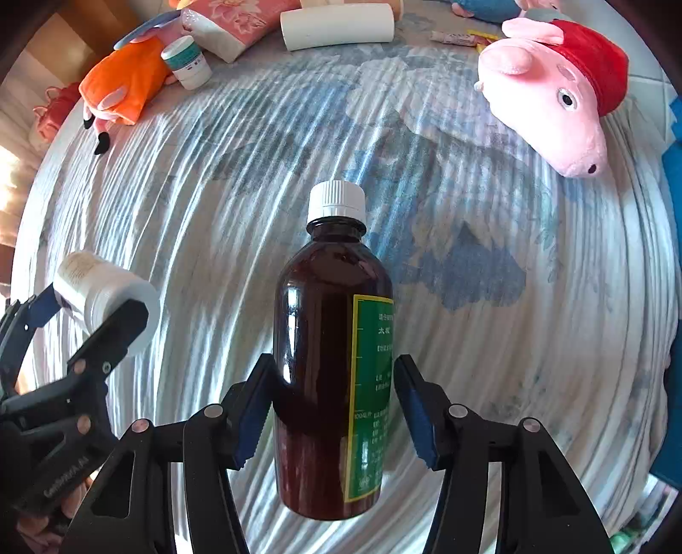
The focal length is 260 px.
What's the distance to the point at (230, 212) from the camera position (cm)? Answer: 14.9cm
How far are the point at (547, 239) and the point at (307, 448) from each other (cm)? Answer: 17.8cm
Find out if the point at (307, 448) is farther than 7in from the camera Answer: No
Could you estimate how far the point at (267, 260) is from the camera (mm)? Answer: 142mm
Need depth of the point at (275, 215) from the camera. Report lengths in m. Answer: 0.146m
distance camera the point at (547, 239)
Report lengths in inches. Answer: 5.0in
